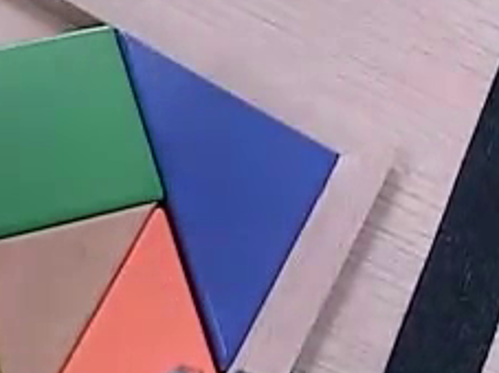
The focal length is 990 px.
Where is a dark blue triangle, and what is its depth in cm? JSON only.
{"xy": [223, 185], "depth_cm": 18.8}
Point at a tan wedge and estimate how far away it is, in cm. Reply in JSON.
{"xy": [49, 308], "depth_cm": 17.4}
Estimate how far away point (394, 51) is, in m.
0.21
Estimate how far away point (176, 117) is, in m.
0.19
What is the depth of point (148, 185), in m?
0.18
